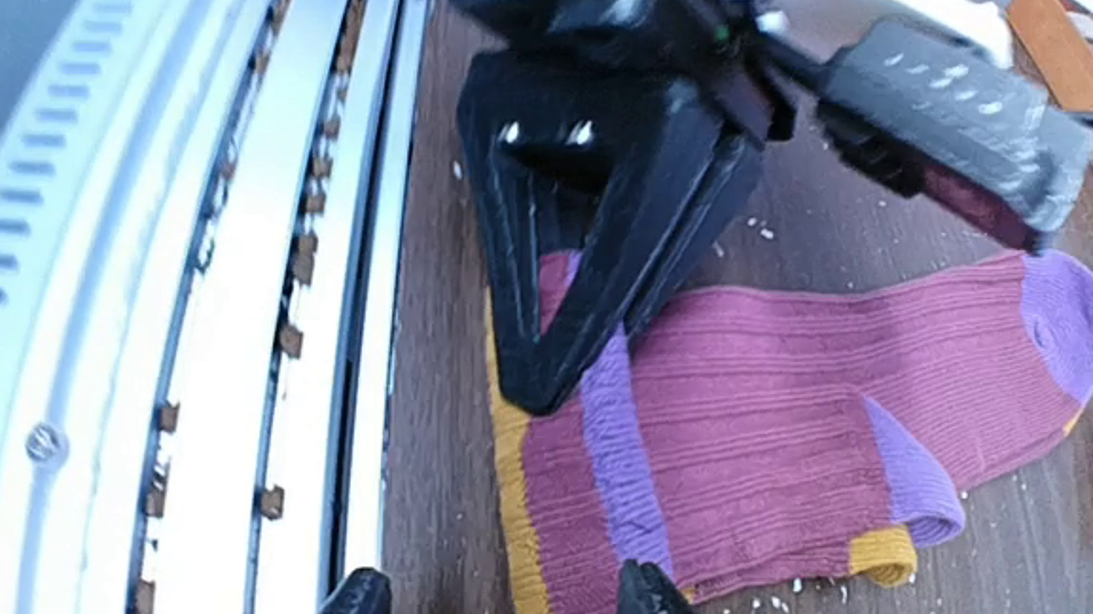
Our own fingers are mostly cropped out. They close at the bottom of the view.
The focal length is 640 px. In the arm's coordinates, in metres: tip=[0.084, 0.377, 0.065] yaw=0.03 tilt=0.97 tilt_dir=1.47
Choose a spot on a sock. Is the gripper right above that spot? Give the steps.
Sock: pixel (779, 436)
Where the gripper would land: (461, 600)
Error right in the image ≈ 0.087 m
Error up in the image ≈ 0.038 m
Image right, in the arm's axes = (cos(yaw), sin(yaw)) = (cos(0.03), sin(0.03)) = (1.000, 0.030)
Image up, in the arm's axes = (-sin(yaw), cos(yaw)) = (-0.030, 1.000)
Move = error right * image right + error up * image up = 0.087 * (1.000, 0.030) + 0.038 * (-0.030, 1.000) = (0.086, 0.041) m
New position = tip + move = (0.084, 0.377) + (0.086, 0.041) = (0.170, 0.418) m
Distance to move = sqrt(0.086^2 + 0.041^2) = 0.095 m
Lined up (within 0.02 m)? 0.095 >= 0.02, so no
